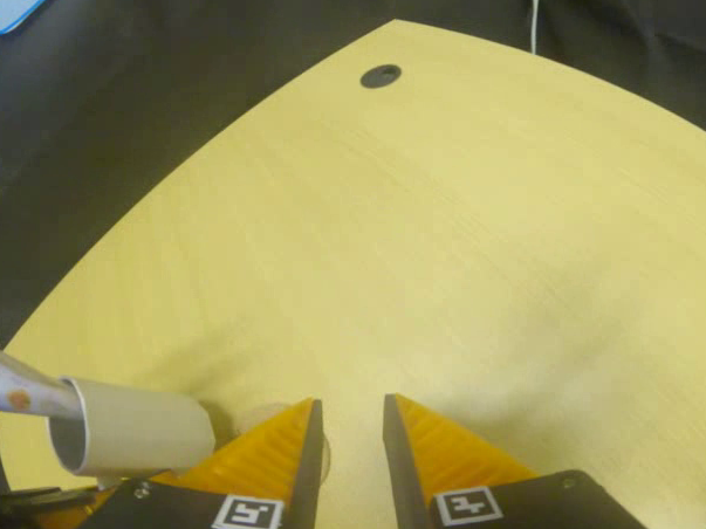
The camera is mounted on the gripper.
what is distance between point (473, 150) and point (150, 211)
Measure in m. roughly 0.451 m
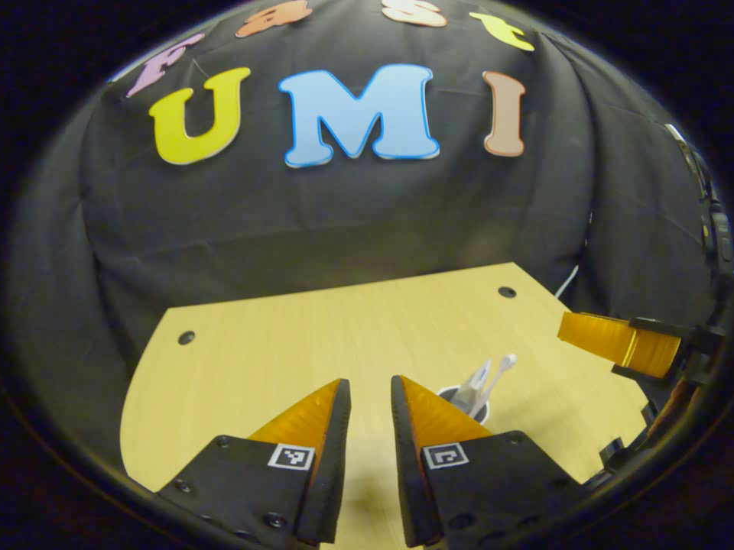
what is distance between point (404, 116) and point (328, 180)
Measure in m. roughly 0.254 m
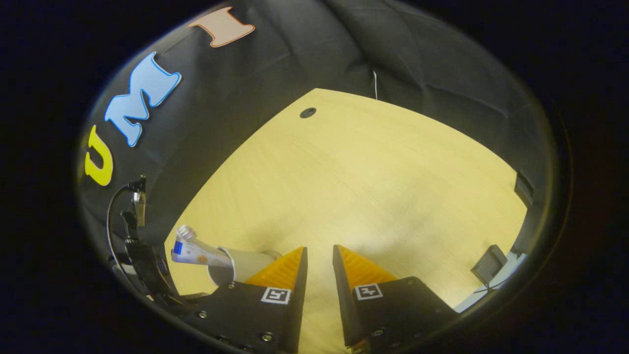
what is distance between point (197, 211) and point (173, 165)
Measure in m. roughly 0.222 m
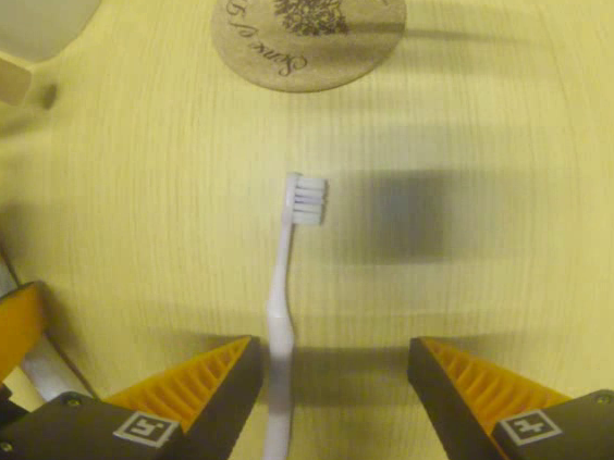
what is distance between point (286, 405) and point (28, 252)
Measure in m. roughly 0.209 m
